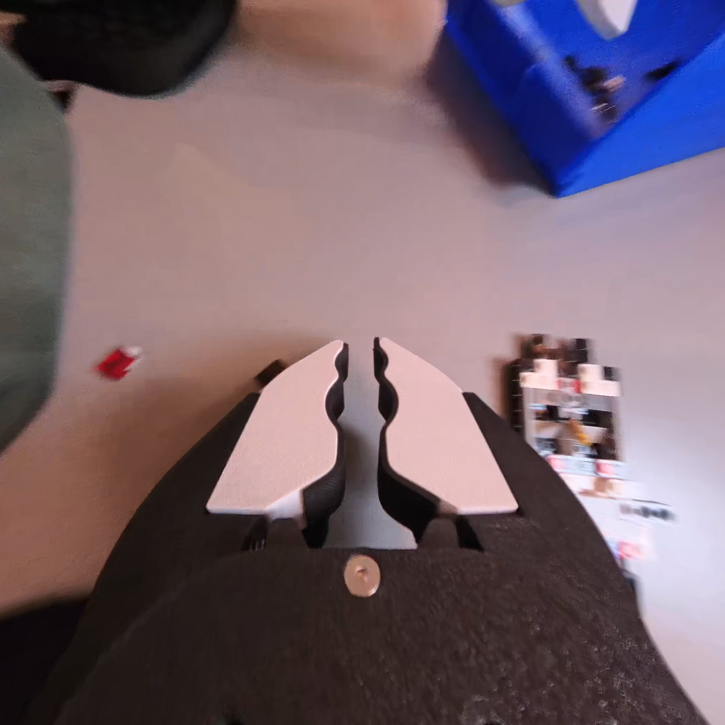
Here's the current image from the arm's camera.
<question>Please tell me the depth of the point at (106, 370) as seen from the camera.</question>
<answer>6.3 in</answer>
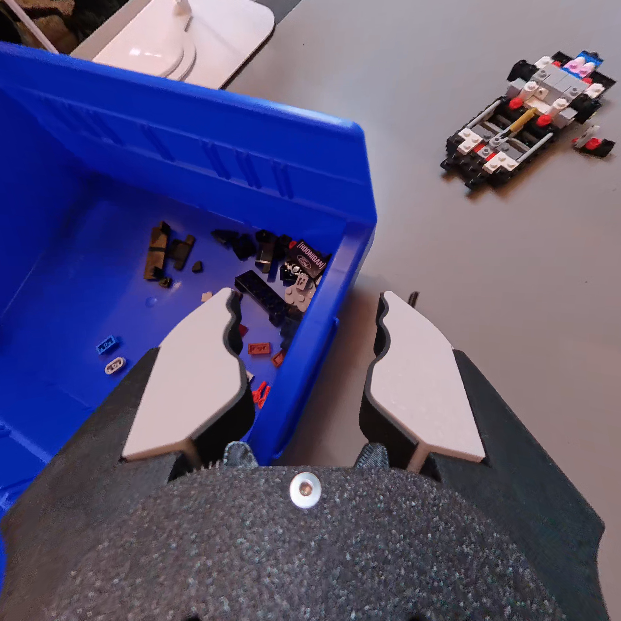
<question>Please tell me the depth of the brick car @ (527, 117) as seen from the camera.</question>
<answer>7.1 in</answer>
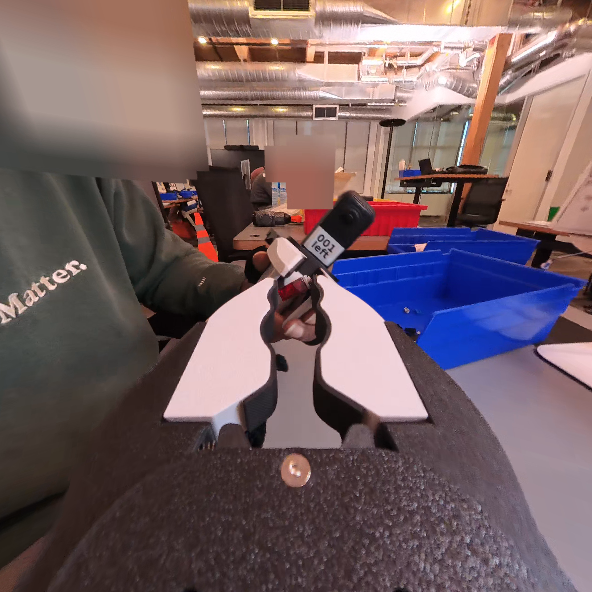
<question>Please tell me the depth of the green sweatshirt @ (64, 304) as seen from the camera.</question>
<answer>8.4 in</answer>
